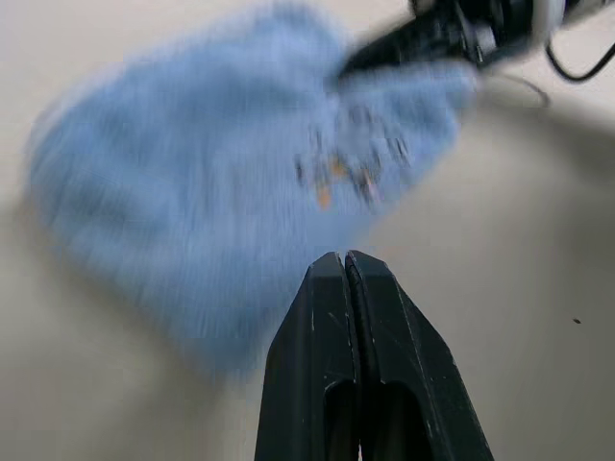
Can you tell how far point 203,148 is from the camera? Roughly is fine. Tell me briefly. Looks like 0.16 metres.
In the actual world, point 205,160 is how far from point 234,267? Roughly is fine. Answer in a sentence. The distance is about 0.06 metres.
Which lies at the greater depth: point 286,137 or point 234,267? Answer in a sentence. Point 286,137 is more distant.
Which one is closer up, point 228,312 or point 529,14? Tell me briefly. Point 228,312, by the look of it.
How much further from the lens than point 205,160 is point 461,31? Roughly is fine. Tell me briefly. By about 0.03 metres.
how far is point 286,137 from point 203,148 in real life
Roughly is fine. Tell me briefly. roughly 0.04 metres
